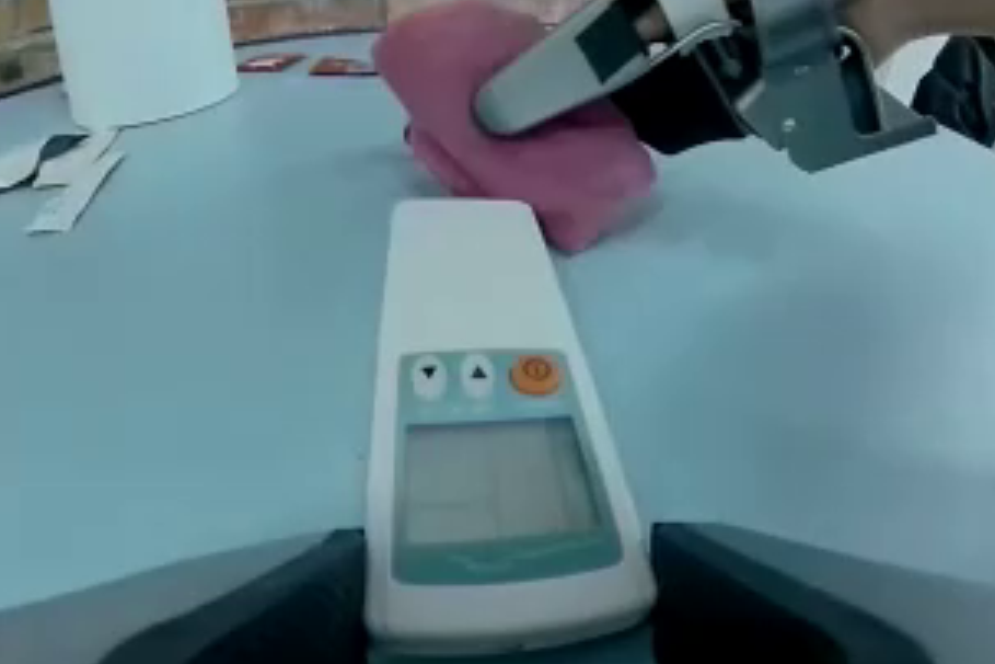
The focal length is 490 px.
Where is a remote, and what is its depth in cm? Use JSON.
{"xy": [487, 419], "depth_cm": 11.2}
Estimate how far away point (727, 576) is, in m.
0.068
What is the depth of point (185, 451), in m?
0.114
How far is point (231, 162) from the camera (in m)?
0.256
